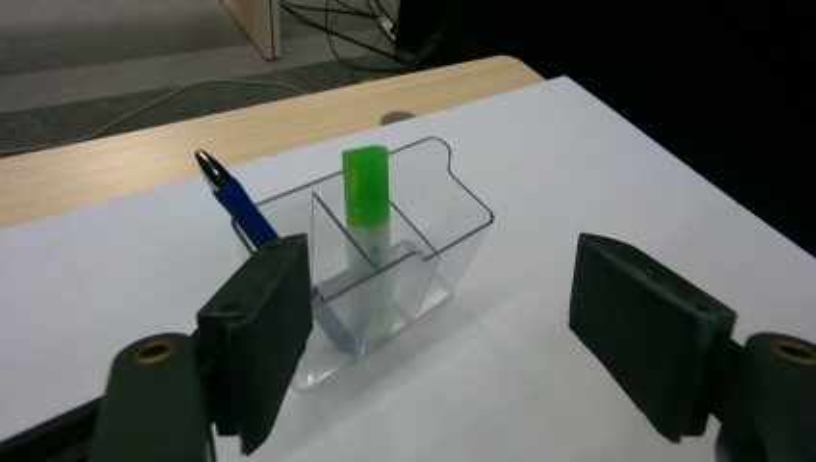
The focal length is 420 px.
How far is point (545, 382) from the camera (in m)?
0.272
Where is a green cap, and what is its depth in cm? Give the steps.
Position in the image: (366, 206)
Edge pixels: (365, 147), (365, 226)
Apparent size = 226 - 147 = 79 px
Physical size ≈ 4.1 cm
Depth = focal length * physical size / apparent size = 420 * 4.1 / 79 = 21.8 cm
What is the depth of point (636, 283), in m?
0.079
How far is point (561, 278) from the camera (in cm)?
32.9
